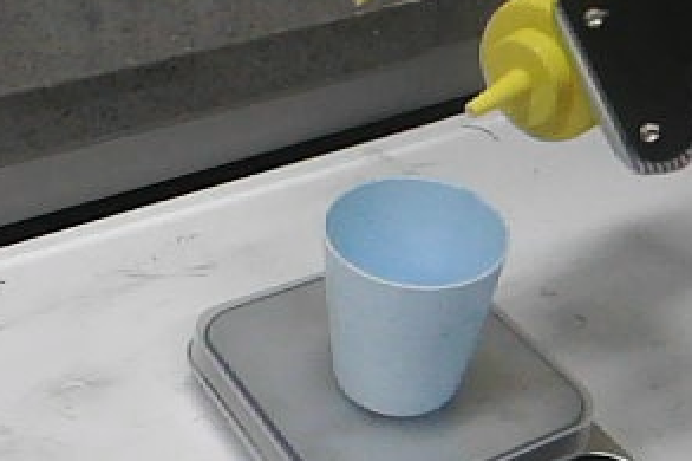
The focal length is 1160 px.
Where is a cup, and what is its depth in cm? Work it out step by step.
Position in the image: (416, 247)
Edge pixels: (416, 178), (416, 414)
Size in the image = 414 - 178 = 236 px
Actual size ~ 10.1 cm
Depth = focal length * actual size / size in the image = 1160 * 10.1 / 236 = 49.6 cm
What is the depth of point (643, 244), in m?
0.672
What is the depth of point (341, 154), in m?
0.740
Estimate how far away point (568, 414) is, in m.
0.509
